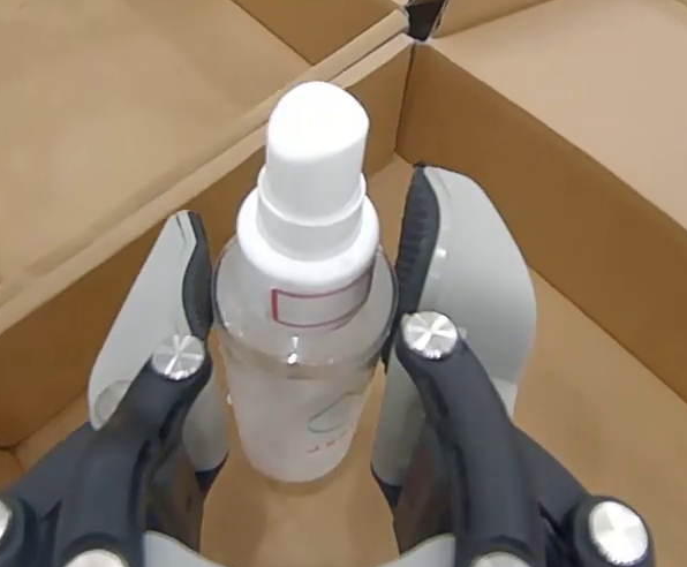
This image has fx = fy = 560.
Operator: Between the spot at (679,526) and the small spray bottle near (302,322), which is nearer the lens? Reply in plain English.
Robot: Looking at the small spray bottle near (302,322) and the spot at (679,526), what sits nearer the lens is the small spray bottle near (302,322).
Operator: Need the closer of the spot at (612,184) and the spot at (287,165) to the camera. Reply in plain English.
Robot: Checking the spot at (612,184) against the spot at (287,165), the one with less depth is the spot at (287,165).
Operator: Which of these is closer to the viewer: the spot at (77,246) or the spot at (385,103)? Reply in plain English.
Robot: Between the spot at (77,246) and the spot at (385,103), the one more in the foreground is the spot at (77,246).
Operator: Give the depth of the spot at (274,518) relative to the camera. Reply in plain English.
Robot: The depth of the spot at (274,518) is 0.204 m.
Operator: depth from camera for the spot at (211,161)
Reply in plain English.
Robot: The camera is separated from the spot at (211,161) by 0.181 m.
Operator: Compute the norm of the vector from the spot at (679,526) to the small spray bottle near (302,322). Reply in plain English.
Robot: distance from the spot at (679,526) to the small spray bottle near (302,322) is roughly 0.180 m
